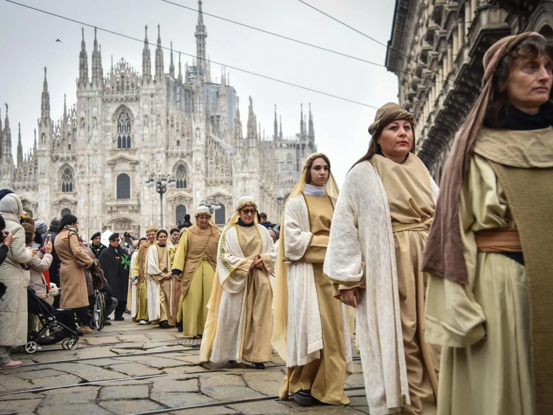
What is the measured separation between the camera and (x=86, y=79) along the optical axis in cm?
5126

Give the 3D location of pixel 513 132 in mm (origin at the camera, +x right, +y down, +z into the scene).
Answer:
(888, -280, 2645)

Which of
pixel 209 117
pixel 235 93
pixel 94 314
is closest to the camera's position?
pixel 94 314

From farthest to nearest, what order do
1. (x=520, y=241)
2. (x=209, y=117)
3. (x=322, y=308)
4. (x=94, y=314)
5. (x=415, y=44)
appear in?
(x=209, y=117) → (x=415, y=44) → (x=94, y=314) → (x=322, y=308) → (x=520, y=241)

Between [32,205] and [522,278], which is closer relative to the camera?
[522,278]

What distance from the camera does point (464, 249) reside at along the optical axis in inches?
102

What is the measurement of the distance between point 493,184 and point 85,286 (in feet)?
26.2

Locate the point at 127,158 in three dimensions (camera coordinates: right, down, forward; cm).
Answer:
(-1068, -350, 5013)

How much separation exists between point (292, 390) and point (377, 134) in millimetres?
2092

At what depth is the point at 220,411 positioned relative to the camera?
488 centimetres

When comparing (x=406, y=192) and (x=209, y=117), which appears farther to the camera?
(x=209, y=117)

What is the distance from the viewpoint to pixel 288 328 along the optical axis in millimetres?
5377

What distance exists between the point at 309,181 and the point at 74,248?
489 centimetres

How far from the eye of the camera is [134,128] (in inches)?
1990

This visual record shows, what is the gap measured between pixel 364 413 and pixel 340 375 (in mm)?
399

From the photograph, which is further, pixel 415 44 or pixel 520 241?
pixel 415 44

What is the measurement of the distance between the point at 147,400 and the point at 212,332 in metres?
1.91

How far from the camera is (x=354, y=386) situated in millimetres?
5809

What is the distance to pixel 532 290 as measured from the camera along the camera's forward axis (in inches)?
95.7

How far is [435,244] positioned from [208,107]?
67634 millimetres

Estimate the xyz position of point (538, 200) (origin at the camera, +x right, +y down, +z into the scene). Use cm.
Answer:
(93, -3, 252)

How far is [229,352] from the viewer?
276 inches

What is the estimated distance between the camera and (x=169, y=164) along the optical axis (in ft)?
162
